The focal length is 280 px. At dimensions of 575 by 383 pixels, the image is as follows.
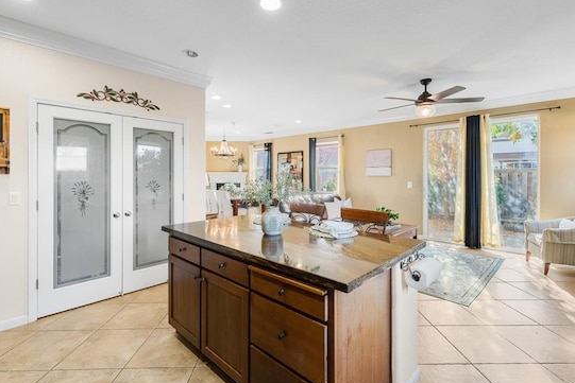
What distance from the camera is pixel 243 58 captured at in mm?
3135

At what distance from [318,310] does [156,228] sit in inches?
111

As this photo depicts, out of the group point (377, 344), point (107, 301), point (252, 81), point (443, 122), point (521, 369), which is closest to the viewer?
point (377, 344)

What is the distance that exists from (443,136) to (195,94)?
4.72m

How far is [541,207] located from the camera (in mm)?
4612

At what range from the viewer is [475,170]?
16.6 feet

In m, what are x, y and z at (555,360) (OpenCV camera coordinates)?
(1.99, 1.25, 2.16)

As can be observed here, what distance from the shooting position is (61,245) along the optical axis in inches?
110

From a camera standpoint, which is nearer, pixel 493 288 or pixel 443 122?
pixel 493 288

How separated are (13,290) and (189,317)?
1778 mm

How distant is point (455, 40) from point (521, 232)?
4069 millimetres

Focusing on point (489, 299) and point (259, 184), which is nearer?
point (259, 184)

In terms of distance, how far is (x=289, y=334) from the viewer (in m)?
1.40

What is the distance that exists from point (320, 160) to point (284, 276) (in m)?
6.45

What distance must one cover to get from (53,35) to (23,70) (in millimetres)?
417

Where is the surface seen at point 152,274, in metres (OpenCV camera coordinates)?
(-1.65, 1.01, 3.47)

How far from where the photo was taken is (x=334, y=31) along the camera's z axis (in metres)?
2.51

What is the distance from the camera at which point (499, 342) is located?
2.39 metres

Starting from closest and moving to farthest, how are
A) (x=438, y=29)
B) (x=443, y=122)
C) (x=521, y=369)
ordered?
(x=521, y=369)
(x=438, y=29)
(x=443, y=122)

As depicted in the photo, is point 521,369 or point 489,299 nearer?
point 521,369

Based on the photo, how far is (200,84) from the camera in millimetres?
3715

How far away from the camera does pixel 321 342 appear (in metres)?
1.26

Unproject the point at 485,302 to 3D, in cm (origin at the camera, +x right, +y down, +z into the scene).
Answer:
(213, 120, 310)
